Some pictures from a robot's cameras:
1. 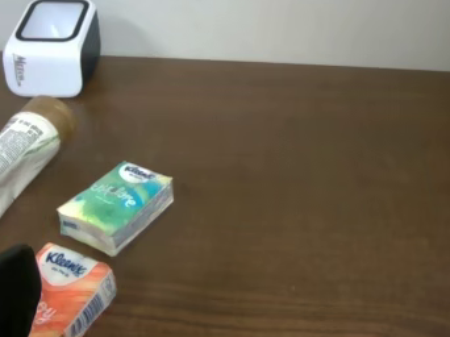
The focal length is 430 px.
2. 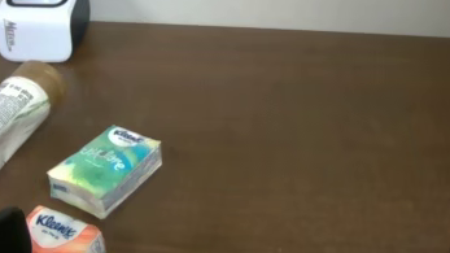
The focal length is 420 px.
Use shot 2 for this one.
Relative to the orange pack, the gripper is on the right.
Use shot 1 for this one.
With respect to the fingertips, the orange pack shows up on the left side of the frame.
